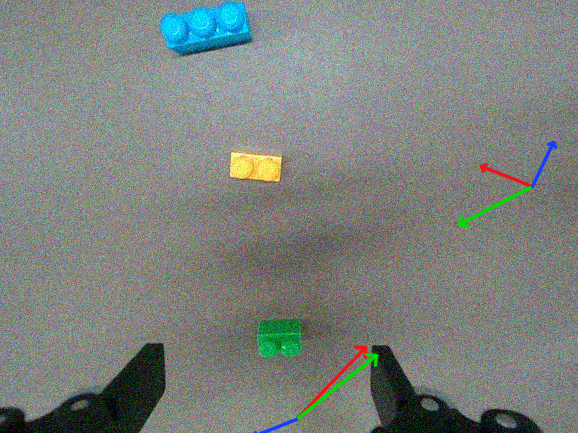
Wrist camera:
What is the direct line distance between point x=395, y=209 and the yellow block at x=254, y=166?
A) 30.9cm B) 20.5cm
B
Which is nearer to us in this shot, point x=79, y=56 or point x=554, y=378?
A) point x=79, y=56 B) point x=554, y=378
A
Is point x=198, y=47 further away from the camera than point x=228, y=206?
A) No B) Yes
A
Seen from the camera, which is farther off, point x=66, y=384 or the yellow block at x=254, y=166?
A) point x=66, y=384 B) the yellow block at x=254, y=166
A
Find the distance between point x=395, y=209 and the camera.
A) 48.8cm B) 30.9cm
A
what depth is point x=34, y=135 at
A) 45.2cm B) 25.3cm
A
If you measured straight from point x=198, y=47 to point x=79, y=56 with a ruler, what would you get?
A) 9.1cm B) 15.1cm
B
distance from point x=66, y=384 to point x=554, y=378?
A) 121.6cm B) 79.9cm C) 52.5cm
B
